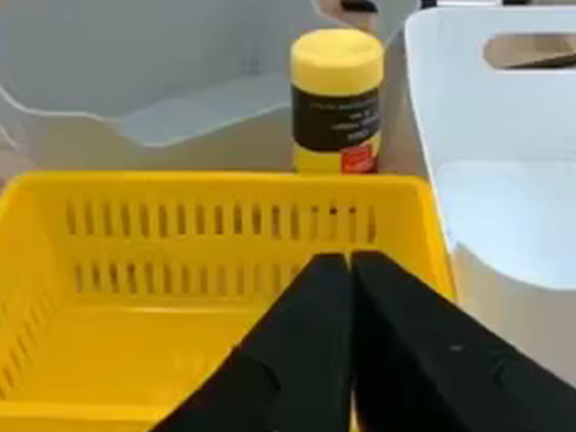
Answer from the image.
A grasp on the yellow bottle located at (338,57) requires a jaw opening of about 3.0 cm.
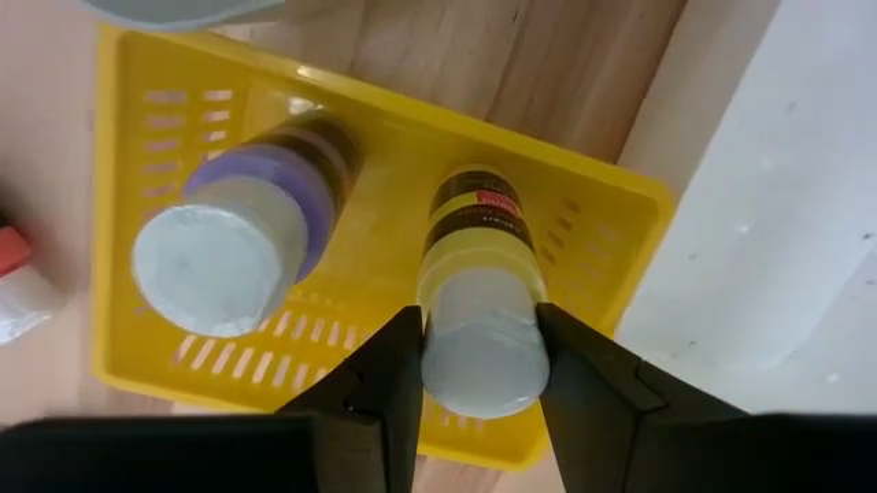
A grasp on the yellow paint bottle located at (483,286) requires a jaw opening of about 3.0 cm.
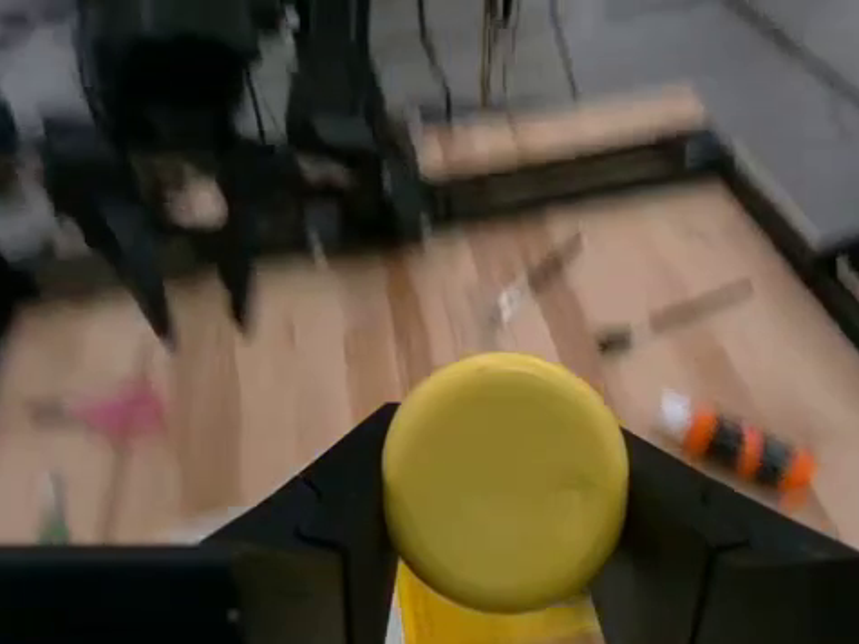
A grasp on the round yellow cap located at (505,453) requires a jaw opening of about 3.1 cm.
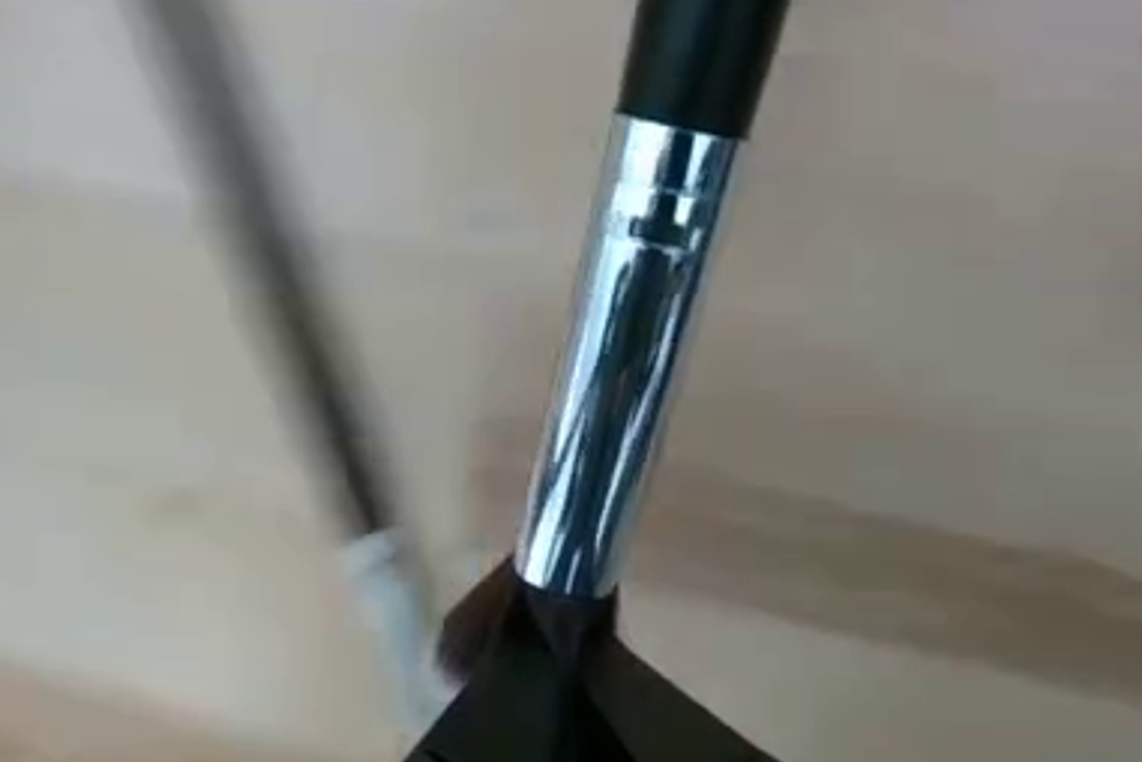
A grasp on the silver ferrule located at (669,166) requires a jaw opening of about 1.0 cm.
